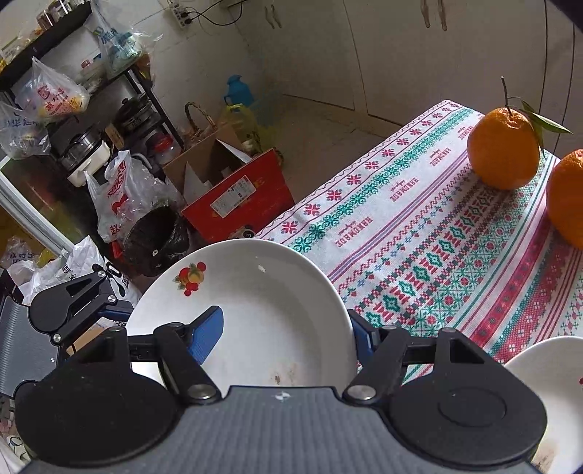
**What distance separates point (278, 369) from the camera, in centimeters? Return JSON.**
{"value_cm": 13.9}

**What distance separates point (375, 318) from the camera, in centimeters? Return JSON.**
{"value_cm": 18.4}

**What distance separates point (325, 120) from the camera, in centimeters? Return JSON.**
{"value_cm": 136.2}

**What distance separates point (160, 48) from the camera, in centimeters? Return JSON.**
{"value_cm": 107.7}

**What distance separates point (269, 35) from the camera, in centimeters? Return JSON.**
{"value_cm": 112.2}

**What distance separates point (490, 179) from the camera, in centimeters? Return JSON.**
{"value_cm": 19.5}

